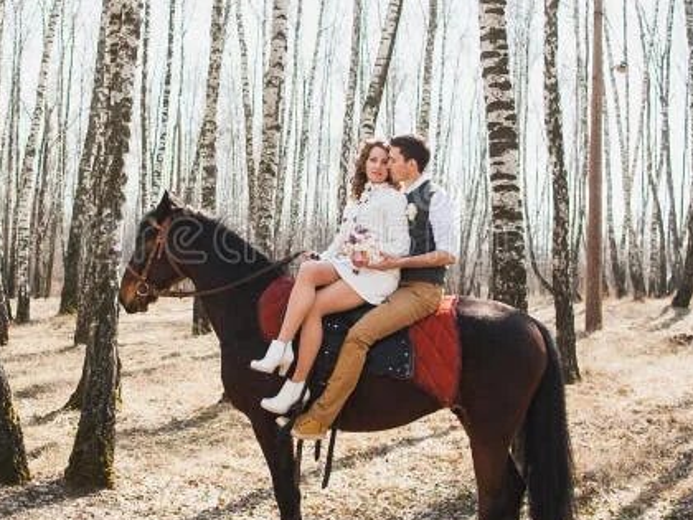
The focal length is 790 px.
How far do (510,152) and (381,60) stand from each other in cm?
652

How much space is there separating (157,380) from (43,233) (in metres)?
21.1

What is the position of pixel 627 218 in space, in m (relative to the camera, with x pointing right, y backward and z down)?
(9.83, -27.88, -1.47)

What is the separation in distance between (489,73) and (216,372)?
20.5 ft

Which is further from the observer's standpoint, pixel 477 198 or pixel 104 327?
pixel 477 198

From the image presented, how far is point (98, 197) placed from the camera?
6.90 m

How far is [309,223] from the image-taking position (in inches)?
1953

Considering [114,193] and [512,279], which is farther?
[512,279]

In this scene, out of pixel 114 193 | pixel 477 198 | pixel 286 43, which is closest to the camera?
pixel 114 193

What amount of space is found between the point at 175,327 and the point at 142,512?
1158 centimetres

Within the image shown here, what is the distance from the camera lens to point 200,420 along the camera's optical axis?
936 cm

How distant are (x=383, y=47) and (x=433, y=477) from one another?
932 centimetres

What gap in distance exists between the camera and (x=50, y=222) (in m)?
28.1

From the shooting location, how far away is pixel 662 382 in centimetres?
1121

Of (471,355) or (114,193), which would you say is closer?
(471,355)

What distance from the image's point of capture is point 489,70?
8270 mm

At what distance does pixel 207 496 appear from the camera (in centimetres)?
693

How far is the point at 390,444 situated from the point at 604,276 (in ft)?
115

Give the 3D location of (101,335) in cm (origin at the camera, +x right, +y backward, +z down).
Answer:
(-211, -682, 65)

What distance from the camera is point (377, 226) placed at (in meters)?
4.94

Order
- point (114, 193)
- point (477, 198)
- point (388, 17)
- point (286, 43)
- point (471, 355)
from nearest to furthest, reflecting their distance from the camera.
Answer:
point (471, 355), point (114, 193), point (286, 43), point (388, 17), point (477, 198)

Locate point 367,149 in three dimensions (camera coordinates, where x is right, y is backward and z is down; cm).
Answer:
(13, -507, -71)

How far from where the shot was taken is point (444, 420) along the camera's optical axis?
31.8 ft
